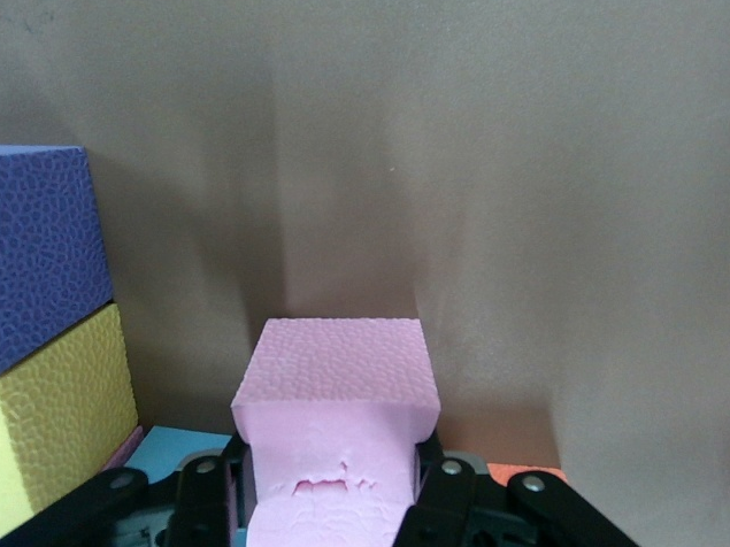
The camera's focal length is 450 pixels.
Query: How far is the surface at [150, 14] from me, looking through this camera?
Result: 0.147 meters.
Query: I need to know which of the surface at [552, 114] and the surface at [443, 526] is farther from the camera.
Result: The surface at [552, 114].
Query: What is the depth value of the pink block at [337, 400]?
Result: 0.136 meters.
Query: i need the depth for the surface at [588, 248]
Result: 0.164 meters.
